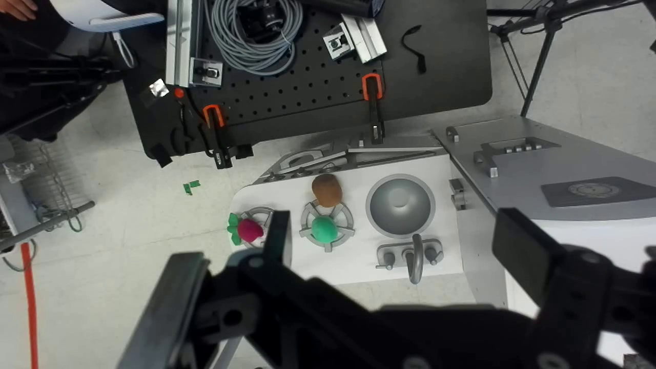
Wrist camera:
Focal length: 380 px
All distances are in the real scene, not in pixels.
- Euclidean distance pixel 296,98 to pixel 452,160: 395 millimeters
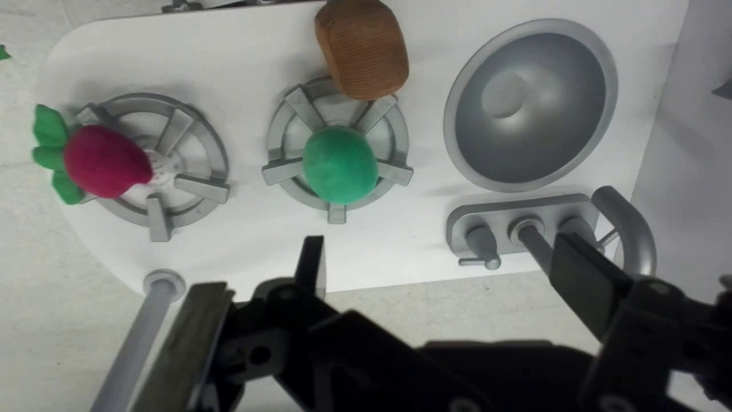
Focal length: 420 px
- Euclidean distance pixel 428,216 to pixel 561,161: 140 millimeters
